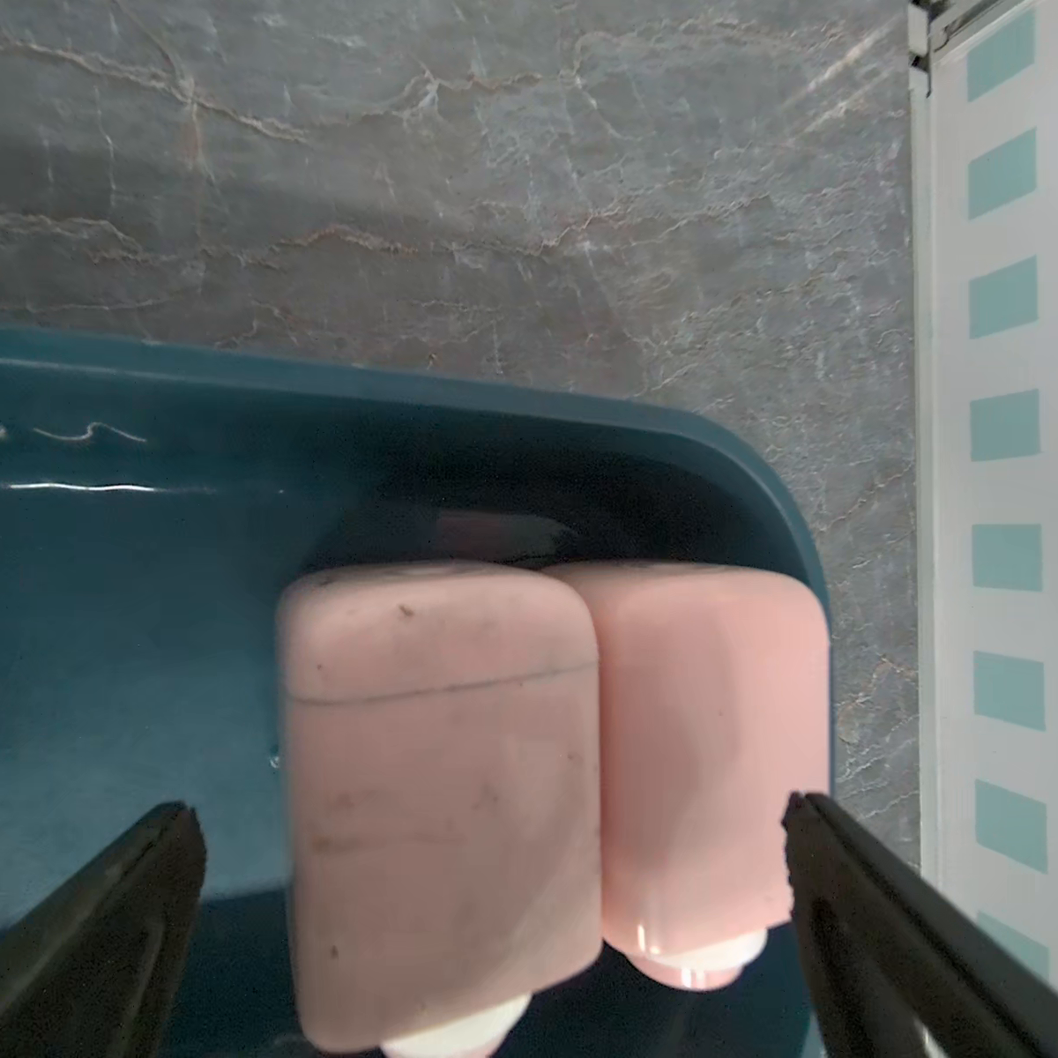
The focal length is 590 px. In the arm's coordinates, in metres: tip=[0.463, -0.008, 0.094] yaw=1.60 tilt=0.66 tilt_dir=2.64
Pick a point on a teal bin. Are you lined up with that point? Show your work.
Teal bin: at (201, 376)
Spot straight below the gripper: (490, 850)
Offset right in the picture ≈ -0.047 m
Offset up in the picture ≈ 0.070 m
Picture right, in the arm's axes = (cos(yaw), sin(yaw)) = (cos(1.60), sin(1.60)) = (-0.029, 1.000)
Picture up, in the arm's axes = (-sin(yaw), cos(yaw)) = (-1.000, -0.029)
Move = offset right · picture right + offset up · picture up = -0.047 · (-0.029, 1.000) + 0.070 · (-1.000, -0.029) = (-0.069, -0.049) m
New position = tip + move = (0.463, -0.008) + (-0.069, -0.049) = (0.394, -0.057) m
Length of the move = √((-0.069)² + (-0.049)²) = 0.085 m
Lined up (within 0.02 m)? 0.085 ≥ 0.02, so no
